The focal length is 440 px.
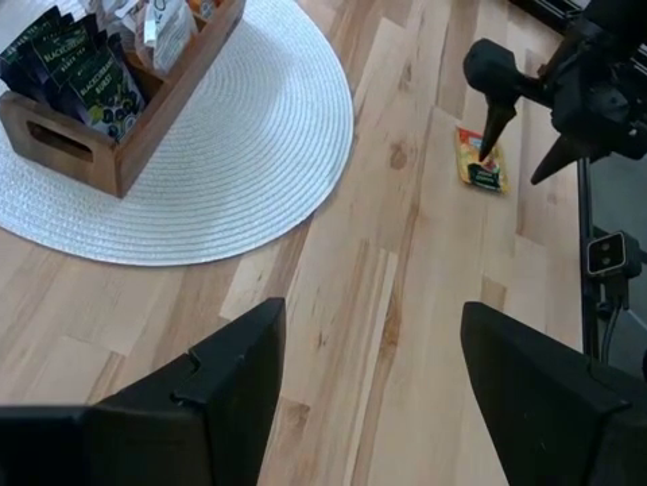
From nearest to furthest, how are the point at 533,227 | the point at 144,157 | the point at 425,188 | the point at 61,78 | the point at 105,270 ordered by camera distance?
the point at 61,78
the point at 105,270
the point at 144,157
the point at 425,188
the point at 533,227

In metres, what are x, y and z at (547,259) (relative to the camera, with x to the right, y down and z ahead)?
(0.255, 0.019, 0.482)

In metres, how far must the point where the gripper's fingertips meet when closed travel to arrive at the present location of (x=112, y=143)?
0.25

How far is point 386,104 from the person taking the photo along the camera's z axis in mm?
486

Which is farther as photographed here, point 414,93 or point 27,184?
point 414,93

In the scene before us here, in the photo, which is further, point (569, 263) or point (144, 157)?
point (569, 263)

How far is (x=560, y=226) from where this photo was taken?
1.686 feet

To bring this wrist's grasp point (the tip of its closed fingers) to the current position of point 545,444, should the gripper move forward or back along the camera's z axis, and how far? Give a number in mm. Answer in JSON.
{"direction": "back", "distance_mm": 38}

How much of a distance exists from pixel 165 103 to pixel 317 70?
187mm

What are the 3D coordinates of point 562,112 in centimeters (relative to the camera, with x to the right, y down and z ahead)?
(19.9, -10.8, 35.3)

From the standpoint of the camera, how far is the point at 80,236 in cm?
31.8

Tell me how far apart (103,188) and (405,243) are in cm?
26.0

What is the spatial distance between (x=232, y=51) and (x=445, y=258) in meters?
0.29

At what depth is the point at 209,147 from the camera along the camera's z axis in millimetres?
384

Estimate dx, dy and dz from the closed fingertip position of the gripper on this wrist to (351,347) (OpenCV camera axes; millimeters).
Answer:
(8, 66, 249)

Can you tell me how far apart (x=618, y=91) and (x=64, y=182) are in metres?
0.44

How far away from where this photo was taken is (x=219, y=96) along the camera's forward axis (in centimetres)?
40.8

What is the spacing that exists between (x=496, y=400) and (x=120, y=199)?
32.1 cm

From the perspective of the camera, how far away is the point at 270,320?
0.09 m

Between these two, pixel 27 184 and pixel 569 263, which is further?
pixel 569 263

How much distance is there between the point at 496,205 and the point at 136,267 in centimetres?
37.5

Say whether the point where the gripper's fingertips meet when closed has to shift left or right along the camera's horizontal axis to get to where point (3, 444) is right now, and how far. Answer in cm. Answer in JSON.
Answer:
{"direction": "left", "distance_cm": 4.1}

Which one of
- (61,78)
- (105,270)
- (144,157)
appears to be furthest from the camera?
(144,157)

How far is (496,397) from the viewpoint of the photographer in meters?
0.09

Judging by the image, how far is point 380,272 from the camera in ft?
1.30

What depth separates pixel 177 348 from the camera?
31.2cm

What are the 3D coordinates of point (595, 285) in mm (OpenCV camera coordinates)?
(311, 49, 483)
